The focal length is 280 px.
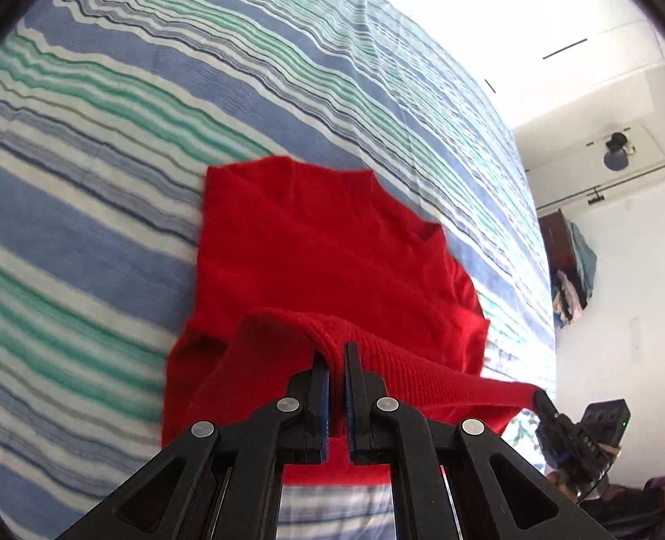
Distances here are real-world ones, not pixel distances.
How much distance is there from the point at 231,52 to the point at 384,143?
0.782 feet

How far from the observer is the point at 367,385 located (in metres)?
0.083

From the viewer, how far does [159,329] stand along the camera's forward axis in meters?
0.156

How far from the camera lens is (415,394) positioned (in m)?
0.129

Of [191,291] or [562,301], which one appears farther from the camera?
[562,301]

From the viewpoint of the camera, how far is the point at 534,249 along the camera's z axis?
2.317ft

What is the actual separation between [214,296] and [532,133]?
2.719 metres

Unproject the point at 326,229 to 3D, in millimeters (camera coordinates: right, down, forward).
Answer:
(-5, -37, 253)

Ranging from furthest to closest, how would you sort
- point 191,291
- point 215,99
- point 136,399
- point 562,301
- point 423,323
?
point 562,301
point 423,323
point 215,99
point 191,291
point 136,399

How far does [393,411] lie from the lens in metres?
0.069

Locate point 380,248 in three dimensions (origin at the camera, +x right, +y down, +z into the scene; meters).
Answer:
(0.051, -0.023, 0.289)

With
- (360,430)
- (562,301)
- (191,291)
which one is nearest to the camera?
(360,430)

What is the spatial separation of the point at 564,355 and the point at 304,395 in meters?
2.367

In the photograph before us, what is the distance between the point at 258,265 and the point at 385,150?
0.821ft

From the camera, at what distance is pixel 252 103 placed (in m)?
0.243

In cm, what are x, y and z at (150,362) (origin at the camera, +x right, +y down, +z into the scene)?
(-12.0, 5.9, 14.6)

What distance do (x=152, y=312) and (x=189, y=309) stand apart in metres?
0.027

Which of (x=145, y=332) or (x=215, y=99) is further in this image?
(x=215, y=99)

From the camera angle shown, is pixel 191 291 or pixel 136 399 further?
pixel 191 291

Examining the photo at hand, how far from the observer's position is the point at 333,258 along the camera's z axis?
24.8cm

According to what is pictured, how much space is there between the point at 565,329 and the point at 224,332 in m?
2.342

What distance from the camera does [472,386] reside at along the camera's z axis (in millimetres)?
145

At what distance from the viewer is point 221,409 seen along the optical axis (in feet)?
0.403
